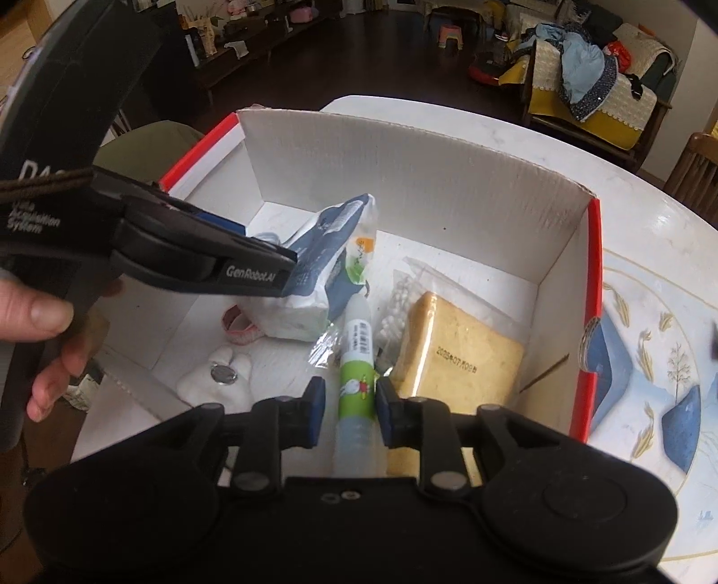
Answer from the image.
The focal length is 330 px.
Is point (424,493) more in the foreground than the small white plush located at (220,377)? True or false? True
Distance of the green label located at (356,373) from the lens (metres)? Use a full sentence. The image puts the green label located at (356,373) at a depth of 0.142 meters.
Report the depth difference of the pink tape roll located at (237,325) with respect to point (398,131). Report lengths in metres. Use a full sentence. With point (398,131) set to zero depth, the pink tape roll located at (237,325) sits at 0.030 meters.
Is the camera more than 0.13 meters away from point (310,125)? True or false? True
